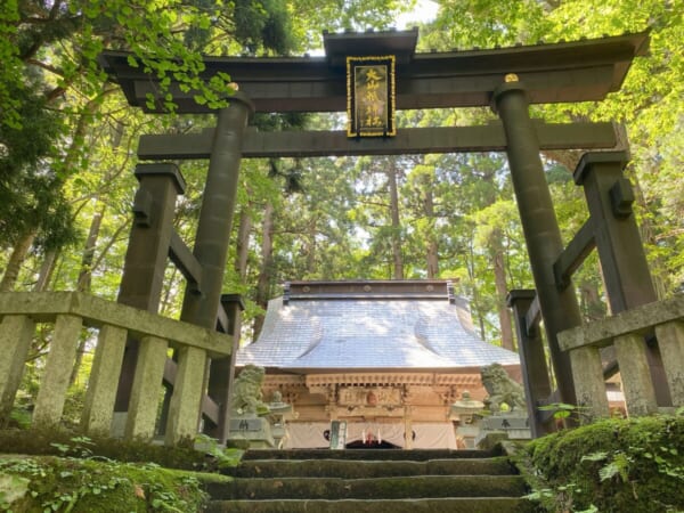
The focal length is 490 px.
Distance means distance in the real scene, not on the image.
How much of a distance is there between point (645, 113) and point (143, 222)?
860 centimetres

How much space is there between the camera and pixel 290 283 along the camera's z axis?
14.2 meters

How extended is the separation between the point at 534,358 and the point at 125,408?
3.91 meters

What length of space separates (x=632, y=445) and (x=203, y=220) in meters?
4.55

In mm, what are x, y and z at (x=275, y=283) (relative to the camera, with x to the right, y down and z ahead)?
(-2567, 1031, 18953)

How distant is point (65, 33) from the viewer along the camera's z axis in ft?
20.4

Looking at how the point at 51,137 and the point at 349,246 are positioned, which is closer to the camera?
the point at 51,137

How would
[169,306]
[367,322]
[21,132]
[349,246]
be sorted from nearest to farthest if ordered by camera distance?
[21,132] < [367,322] < [169,306] < [349,246]

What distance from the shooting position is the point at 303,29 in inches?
519

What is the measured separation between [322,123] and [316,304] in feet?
35.9

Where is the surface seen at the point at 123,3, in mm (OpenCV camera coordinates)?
(-2120, -2452, 4781)

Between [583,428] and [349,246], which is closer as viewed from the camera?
[583,428]

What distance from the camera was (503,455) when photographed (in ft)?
12.5

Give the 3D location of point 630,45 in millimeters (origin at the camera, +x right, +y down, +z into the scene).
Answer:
(3511, -2569, 5980)

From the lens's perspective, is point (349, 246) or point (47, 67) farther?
point (349, 246)

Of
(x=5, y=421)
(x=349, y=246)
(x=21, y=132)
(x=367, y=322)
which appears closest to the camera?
(x=5, y=421)

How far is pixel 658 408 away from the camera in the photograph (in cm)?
265

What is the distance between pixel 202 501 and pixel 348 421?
852 cm

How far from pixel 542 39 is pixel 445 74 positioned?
14.5 ft

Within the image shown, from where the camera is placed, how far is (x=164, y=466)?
2.89 metres

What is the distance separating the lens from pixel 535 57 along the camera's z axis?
616 cm

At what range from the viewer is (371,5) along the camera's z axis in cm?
1246

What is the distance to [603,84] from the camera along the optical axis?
623 cm
